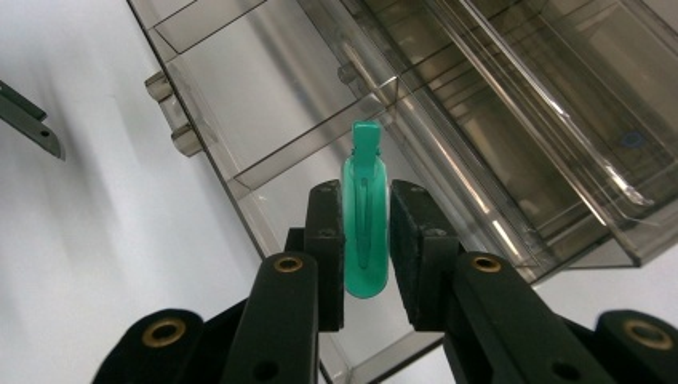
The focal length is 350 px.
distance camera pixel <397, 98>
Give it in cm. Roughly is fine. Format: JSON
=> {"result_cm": 21}
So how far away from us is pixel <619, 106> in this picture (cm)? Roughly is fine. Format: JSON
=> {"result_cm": 19}
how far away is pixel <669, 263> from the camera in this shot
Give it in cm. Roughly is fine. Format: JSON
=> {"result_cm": 17}
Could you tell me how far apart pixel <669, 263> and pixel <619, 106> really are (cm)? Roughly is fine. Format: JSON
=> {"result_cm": 9}
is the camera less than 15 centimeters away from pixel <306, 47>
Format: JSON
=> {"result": false}
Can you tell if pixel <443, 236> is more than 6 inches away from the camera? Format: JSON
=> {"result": false}
